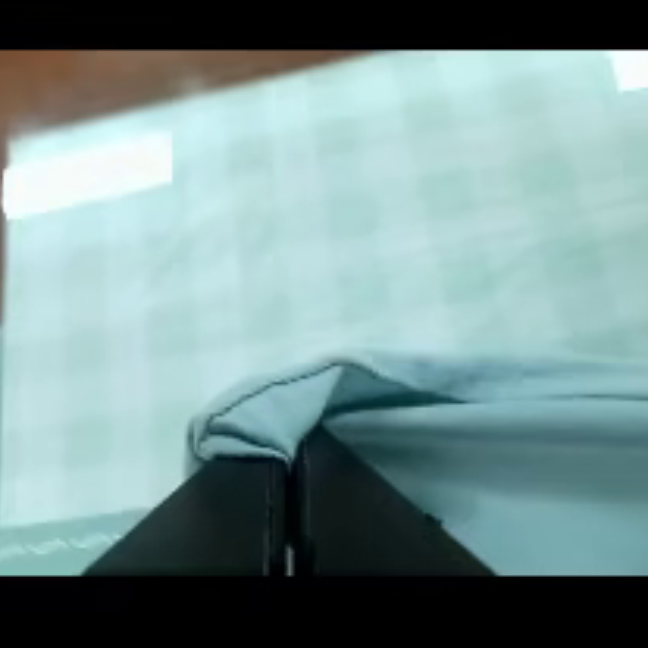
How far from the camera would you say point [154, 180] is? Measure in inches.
It's 25.7 inches away.

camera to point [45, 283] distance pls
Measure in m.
0.640 meters, roughly.

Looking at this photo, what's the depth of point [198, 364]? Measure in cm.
It's about 58.6 centimeters away.

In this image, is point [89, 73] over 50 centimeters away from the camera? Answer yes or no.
yes

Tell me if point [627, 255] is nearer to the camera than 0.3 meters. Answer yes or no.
no

